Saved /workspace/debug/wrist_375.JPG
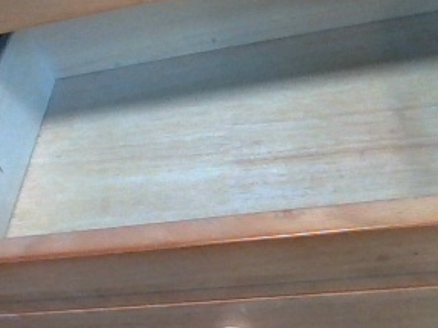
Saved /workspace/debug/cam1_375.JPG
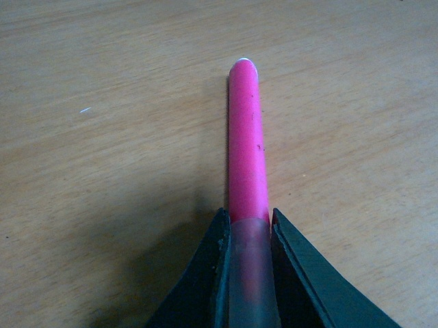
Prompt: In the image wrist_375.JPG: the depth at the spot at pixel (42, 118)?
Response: roughly 48.0 centimetres

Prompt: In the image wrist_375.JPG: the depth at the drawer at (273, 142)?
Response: roughly 41.1 centimetres

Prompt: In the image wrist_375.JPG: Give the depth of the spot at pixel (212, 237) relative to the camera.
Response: roughly 22.7 centimetres

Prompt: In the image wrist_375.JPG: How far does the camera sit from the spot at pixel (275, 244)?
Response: roughly 22.5 centimetres

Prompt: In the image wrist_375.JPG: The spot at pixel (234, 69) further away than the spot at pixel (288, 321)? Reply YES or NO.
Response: YES

